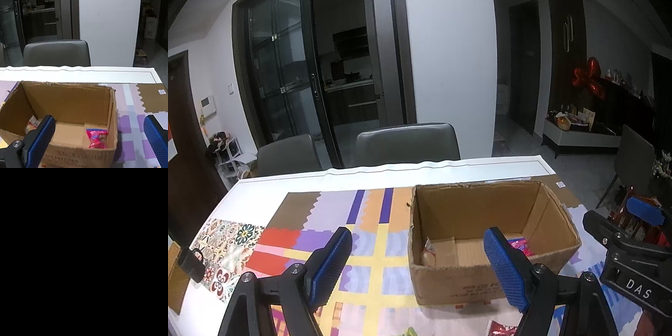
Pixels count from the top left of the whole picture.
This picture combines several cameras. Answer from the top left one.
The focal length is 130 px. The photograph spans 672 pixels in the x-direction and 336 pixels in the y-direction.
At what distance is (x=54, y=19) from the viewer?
3.045m

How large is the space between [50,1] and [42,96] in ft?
11.893

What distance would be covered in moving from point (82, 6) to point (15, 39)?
1.012m

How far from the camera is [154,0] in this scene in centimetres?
264.0

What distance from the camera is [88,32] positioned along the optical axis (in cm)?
129.4

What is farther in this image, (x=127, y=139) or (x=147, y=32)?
(x=147, y=32)

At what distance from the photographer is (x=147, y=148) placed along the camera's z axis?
1.002 feet

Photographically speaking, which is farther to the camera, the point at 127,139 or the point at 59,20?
the point at 59,20

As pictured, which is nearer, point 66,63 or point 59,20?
point 66,63

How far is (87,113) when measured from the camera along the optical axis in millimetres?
347

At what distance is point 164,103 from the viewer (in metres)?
0.425

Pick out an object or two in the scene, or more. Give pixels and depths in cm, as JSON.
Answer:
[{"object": "pale packet", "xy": [32, 124], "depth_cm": 35.1}, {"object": "white table", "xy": [54, 74], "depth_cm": 62.4}, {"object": "pink snack packet", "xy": [97, 138], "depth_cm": 30.2}, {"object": "open cardboard box", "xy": [80, 157], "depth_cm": 20.2}]

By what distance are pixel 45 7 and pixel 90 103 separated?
141.99 inches

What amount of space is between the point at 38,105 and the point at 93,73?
318 millimetres

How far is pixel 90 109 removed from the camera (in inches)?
13.28

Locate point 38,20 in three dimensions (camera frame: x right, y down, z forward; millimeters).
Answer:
(-1235, -1611, 3085)

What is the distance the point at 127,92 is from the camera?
19.39 inches

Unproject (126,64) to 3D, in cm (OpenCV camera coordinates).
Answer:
(48.9, -22.6, 147.7)
